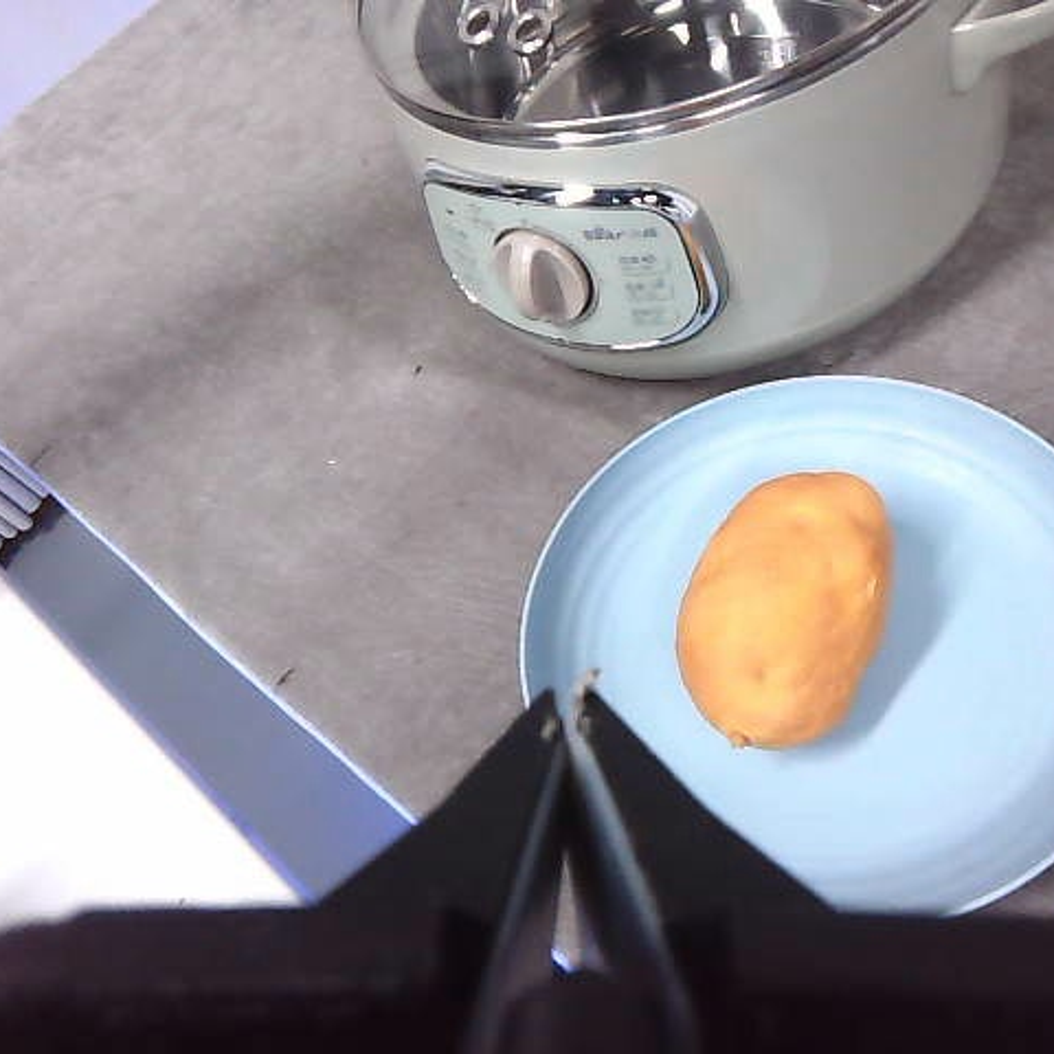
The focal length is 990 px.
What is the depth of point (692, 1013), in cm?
6.8
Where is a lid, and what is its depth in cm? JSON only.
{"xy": [662, 53], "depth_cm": 47.3}
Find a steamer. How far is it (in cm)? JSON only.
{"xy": [837, 244], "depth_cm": 35.1}
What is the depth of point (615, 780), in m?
0.102
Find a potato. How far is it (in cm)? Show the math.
Pixel: (787, 609)
Endpoints: (727, 737), (847, 473)
Apparent size = √((847 − 727)² + (737 − 473)²) = 290 px
Physical size ≈ 9.3 cm
Depth = focal length × physical size ÷ apparent size = 990 × 9.3 ÷ 290 = 31.7 cm
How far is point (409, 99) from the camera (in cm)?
35.6
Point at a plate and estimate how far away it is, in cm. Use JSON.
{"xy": [1035, 727], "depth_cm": 30.8}
